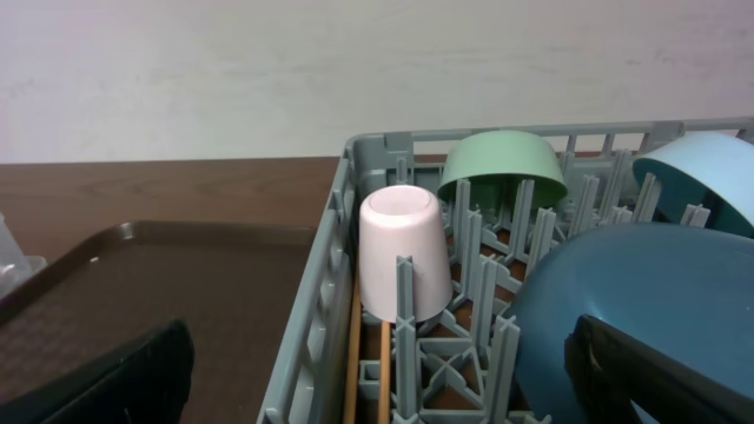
Query: Say the depth of the cup at [402, 250]. Use centimetres. Leave out the unit.
Result: 25.7
Query: Give the horizontal offset in the image from the fingertips to the cup at [402, 250]. Use centimetres.
Result: right 1.8
